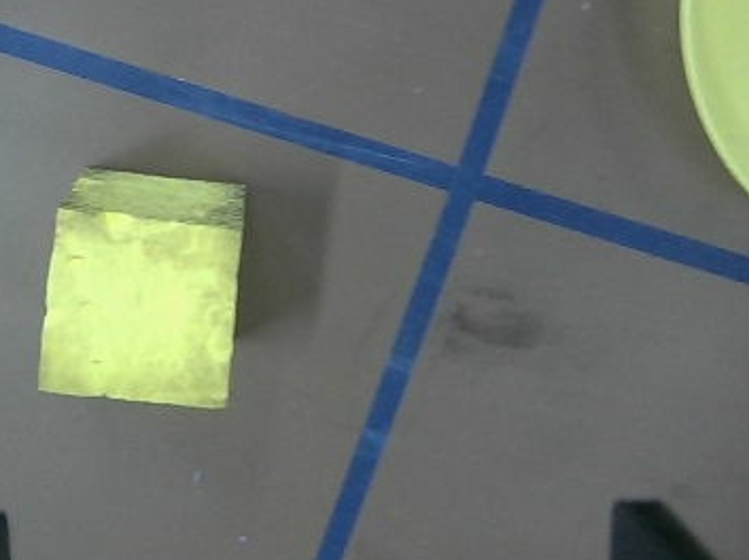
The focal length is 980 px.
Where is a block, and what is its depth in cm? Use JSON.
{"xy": [143, 281], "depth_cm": 29.7}
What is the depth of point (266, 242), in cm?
35.6
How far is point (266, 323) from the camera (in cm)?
36.2
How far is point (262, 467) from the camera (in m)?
0.372
